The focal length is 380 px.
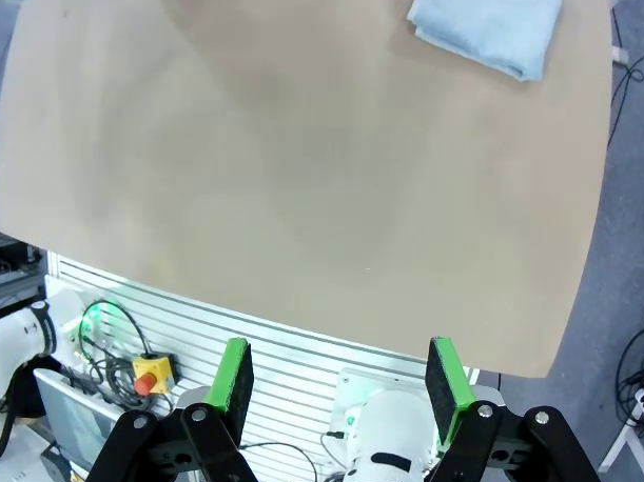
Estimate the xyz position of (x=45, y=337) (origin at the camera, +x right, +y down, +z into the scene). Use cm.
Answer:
(-62.9, 21.4, 68.9)

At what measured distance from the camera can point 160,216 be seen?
1.797 ft

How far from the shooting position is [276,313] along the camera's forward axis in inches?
20.51

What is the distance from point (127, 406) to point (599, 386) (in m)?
1.698

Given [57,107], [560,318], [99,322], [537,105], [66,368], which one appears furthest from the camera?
[66,368]

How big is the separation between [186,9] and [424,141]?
0.405 m

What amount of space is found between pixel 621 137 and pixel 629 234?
35.8 cm

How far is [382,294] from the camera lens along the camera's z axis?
47.6 centimetres

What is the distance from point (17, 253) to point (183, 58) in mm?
2120

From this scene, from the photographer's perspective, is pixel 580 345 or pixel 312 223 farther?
pixel 580 345

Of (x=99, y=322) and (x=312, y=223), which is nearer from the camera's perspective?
(x=312, y=223)

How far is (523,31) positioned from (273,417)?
78.0cm

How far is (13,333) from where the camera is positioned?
605 millimetres

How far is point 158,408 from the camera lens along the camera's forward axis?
0.807m

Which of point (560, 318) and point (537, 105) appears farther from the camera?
point (560, 318)

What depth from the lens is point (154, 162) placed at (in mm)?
536

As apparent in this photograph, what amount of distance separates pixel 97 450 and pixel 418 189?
3.634ft

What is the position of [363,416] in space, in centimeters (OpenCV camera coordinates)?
(6.9, 29.7, 60.0)

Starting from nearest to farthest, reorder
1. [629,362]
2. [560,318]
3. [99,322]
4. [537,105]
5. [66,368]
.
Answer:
[537,105] → [560,318] → [99,322] → [66,368] → [629,362]

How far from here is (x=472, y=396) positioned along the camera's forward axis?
0.322 feet

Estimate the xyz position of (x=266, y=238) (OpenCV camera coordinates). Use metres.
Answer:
(-0.074, -0.004, 0.505)

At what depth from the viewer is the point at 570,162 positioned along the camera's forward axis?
0.385m

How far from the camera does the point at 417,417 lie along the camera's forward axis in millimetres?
577
